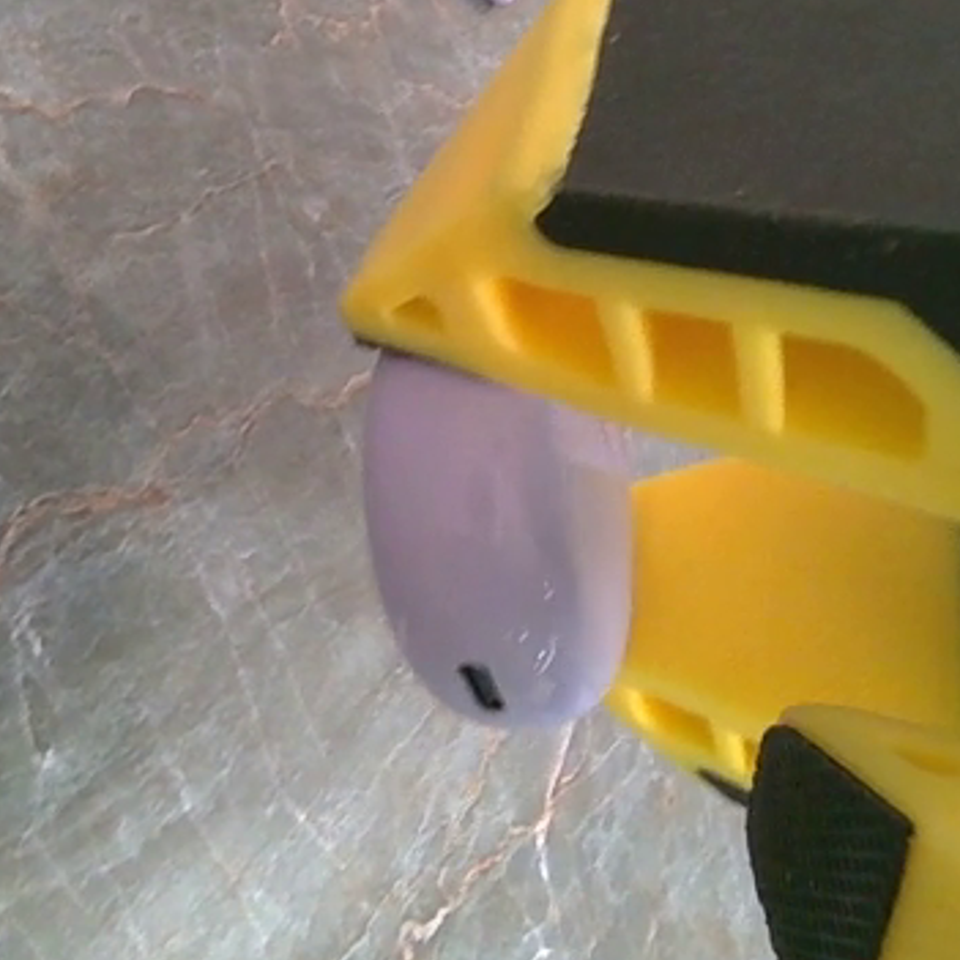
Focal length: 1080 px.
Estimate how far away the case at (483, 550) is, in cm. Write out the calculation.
Physical size ≈ 2.8 cm
Opposite edges: (365, 512), (630, 598)
Size in pixels = √((630 - 365)² + (598 - 512)²) = 279 px
Distance = focal length · physical size / size in pixels = 1080 · 2.8 / 279 = 10.8 cm
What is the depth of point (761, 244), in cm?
6.8
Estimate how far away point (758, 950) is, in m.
0.288
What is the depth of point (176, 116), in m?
0.168
